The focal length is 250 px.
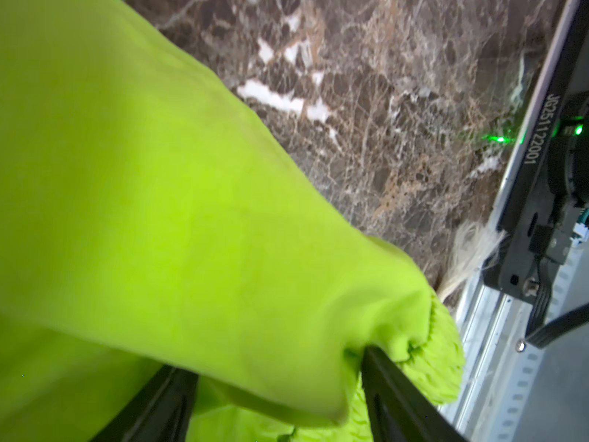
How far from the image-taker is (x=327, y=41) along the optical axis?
99mm

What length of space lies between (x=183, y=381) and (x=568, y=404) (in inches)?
14.71

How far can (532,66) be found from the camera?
0.505 feet

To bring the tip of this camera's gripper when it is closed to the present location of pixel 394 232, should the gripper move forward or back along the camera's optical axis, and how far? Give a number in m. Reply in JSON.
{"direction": "forward", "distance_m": 0.034}

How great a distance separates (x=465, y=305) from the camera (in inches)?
6.39

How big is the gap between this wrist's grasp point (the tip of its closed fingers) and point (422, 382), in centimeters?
5.7

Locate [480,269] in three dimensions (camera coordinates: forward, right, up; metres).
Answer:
(0.164, 0.118, -0.029)

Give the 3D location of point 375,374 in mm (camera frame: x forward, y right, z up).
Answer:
(88, 28, -50)

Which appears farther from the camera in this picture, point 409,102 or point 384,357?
point 409,102

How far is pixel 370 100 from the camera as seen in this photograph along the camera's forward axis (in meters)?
0.11

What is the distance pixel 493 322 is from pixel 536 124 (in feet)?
0.41

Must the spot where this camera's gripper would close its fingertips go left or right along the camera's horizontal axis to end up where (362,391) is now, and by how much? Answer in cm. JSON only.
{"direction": "right", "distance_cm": 3.2}

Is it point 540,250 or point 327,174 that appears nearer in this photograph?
point 327,174

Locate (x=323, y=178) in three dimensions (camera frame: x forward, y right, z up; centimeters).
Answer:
(10.8, 1.2, 1.7)

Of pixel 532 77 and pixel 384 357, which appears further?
pixel 532 77

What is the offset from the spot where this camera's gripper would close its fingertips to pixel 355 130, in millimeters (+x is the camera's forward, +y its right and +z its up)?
(16, 32, 87)

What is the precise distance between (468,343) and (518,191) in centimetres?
9.8

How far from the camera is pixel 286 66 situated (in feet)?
0.31

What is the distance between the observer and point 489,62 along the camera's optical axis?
0.14 meters

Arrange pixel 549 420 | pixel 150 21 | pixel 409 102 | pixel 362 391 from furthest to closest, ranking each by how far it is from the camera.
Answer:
pixel 549 420, pixel 409 102, pixel 362 391, pixel 150 21

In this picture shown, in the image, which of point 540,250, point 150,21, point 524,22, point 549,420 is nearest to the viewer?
point 150,21

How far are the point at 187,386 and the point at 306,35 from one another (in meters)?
0.13

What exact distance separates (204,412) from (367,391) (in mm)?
60

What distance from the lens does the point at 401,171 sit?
0.12m

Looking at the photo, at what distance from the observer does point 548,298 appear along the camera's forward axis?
0.578ft

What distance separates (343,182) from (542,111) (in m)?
0.15

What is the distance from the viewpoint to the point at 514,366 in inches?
7.90
